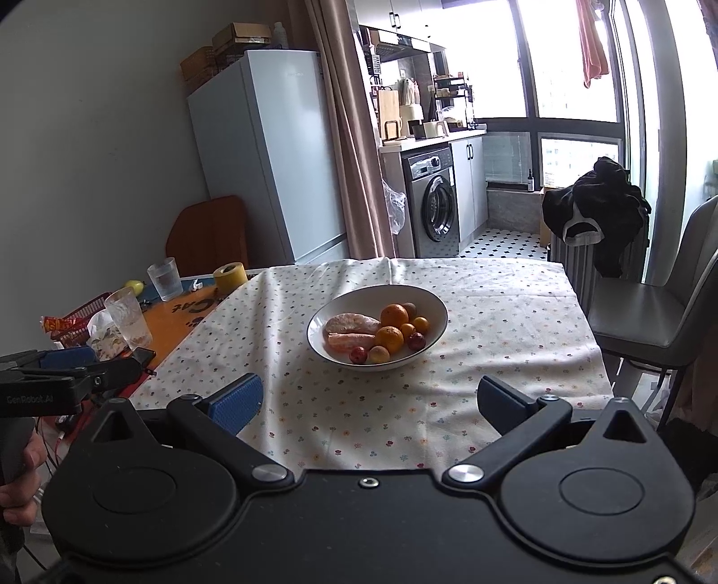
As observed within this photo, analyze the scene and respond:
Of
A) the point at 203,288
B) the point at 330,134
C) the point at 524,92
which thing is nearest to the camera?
the point at 203,288

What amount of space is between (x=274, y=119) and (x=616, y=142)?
2.530m

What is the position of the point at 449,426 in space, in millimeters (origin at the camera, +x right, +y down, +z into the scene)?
(90, 143, 342)

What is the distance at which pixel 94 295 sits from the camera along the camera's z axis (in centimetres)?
107.8

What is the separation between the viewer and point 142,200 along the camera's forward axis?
1.203 m

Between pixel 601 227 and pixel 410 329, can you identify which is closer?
pixel 410 329

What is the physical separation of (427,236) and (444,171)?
1.567 feet

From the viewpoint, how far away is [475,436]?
32.2 centimetres

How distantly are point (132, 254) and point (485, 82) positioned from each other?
295.2 cm

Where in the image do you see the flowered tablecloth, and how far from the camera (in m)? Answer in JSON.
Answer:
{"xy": [494, 324], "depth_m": 0.485}

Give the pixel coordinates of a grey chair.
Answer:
[664, 315]

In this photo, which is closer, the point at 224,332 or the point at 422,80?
the point at 224,332

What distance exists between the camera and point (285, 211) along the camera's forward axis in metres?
1.226

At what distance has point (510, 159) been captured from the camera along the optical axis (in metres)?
2.633

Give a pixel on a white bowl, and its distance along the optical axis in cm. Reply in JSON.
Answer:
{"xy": [431, 306], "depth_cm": 50.8}

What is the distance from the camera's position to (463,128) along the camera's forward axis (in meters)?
2.480

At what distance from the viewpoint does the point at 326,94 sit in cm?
124.8

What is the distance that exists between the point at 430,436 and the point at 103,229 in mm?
1472

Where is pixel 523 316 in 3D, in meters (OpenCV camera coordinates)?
(0.243, 0.032, 0.483)

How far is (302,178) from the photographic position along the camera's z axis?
4.152 ft

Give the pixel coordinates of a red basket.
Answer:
(83, 315)
